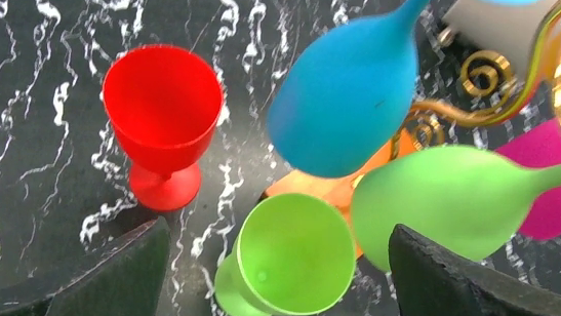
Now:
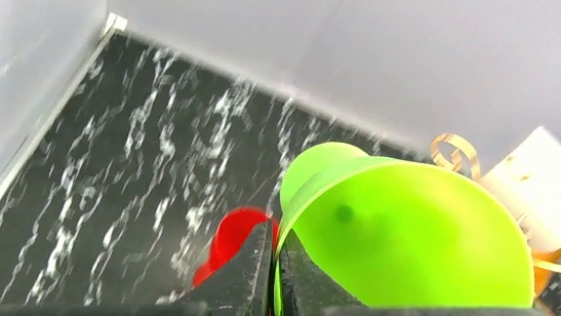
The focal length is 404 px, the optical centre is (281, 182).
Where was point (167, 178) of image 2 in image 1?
[59, 50]
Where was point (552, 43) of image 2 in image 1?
out of view
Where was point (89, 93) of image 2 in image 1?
out of view
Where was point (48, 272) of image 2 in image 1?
out of view
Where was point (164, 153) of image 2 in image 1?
[47, 16]
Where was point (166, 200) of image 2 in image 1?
[65, 83]
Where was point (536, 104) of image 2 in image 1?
out of view
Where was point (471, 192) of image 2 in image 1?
moved
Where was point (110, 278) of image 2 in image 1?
[7, 206]
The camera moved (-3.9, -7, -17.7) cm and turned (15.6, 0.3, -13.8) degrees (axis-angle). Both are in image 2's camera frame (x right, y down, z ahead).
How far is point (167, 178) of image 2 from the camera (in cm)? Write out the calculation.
Same point in image 1: (59, 50)
Lens distortion: small
With the camera's turn undone = (59, 50) rotated by (-15.6, -0.3, 13.8) degrees = (93, 118)
Parallax in x = 93 - 167 = -74 px
Pixels from centre = 93 - 281 = -188 px
Depth = (focal length * move right - pixels from centre * move ahead) / parallax = (404 * (-3.9) - (-188) * (-17.7)) / (-74) = (-1575.6 - 3327.6) / (-74) = -4903.2 / (-74) = 66.3 cm
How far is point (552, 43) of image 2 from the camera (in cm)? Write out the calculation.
Same point in image 1: out of view, so can't triangulate
Depth ~ 73.1 cm
